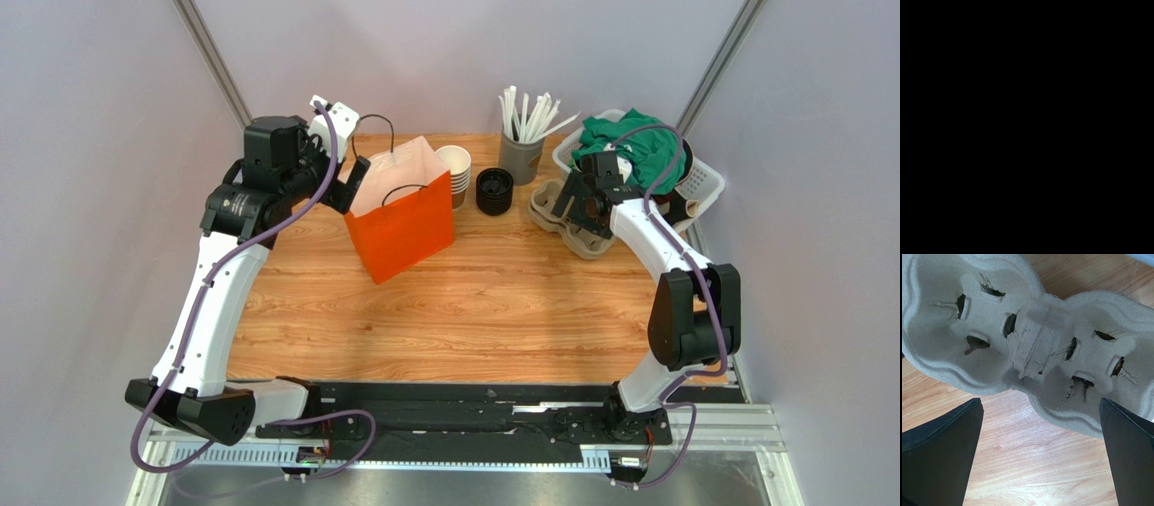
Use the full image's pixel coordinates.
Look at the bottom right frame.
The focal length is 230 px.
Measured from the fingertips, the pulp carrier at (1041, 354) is 3.5 cm away.
